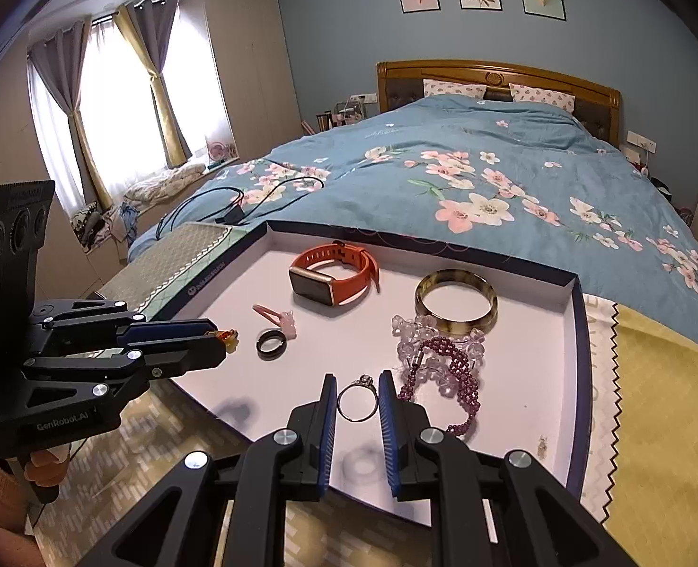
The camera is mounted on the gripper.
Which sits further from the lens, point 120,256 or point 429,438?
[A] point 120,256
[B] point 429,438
[A] point 120,256
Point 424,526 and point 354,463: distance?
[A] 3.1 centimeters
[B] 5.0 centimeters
[B] 5.0 centimeters
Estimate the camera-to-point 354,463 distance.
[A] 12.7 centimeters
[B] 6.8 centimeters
[A] 12.7 centimeters
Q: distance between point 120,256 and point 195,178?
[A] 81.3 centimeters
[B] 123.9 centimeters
[A] 81.3 centimeters
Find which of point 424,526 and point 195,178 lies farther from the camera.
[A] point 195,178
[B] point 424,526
[A] point 195,178
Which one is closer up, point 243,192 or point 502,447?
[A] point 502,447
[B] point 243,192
[A] point 502,447
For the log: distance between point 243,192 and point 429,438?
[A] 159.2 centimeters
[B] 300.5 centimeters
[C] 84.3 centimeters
[C] 84.3 centimeters
